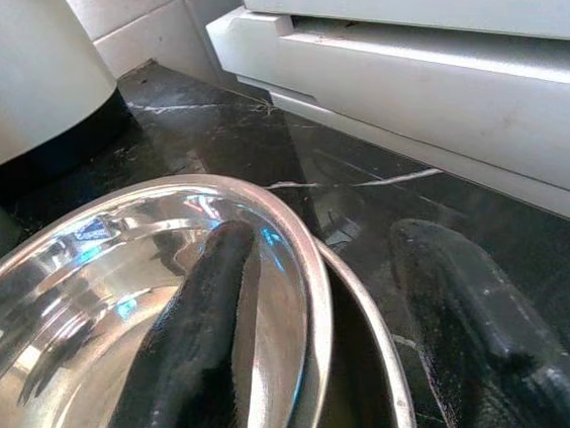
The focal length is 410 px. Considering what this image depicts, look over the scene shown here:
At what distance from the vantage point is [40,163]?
0.32 meters

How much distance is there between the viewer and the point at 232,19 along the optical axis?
372mm

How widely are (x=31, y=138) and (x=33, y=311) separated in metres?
0.20

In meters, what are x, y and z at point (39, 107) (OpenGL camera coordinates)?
(-0.186, 0.081, -0.299)

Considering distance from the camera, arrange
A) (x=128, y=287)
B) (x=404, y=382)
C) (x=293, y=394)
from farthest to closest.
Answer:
(x=128, y=287) > (x=404, y=382) > (x=293, y=394)

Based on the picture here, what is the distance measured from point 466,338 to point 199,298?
44mm

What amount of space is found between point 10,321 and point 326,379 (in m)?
0.14

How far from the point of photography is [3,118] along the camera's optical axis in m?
0.29

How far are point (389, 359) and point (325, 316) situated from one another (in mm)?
25

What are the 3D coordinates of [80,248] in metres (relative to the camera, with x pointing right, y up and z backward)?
(-0.086, -0.014, -0.167)

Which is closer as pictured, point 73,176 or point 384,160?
point 384,160

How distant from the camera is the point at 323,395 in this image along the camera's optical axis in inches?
3.16

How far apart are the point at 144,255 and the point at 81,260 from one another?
0.086 ft

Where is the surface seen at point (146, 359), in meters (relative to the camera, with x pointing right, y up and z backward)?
(-0.021, -0.022, -0.061)

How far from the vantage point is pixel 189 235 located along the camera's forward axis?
0.17 m

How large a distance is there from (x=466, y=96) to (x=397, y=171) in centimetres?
5.5

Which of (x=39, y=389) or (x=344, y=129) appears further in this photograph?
(x=344, y=129)

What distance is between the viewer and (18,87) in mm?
285

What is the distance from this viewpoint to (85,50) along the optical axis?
32.7cm

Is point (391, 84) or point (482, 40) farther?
point (391, 84)

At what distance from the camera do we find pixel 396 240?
9.3 cm

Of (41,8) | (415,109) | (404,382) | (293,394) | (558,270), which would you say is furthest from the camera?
(41,8)

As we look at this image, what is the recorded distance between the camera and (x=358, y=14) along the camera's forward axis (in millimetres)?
246
